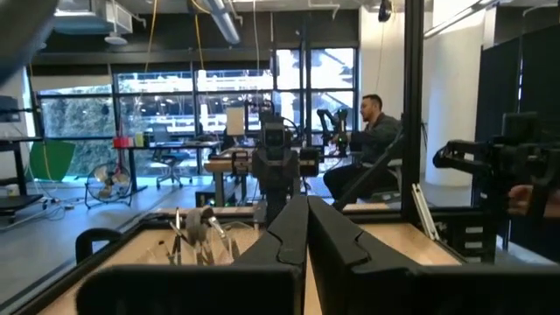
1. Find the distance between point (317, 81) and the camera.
about 443 centimeters
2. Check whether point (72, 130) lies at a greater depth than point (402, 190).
yes
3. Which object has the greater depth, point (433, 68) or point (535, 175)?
point (433, 68)
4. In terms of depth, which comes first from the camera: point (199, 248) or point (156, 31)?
point (199, 248)
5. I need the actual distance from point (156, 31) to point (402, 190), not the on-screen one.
about 473 centimeters
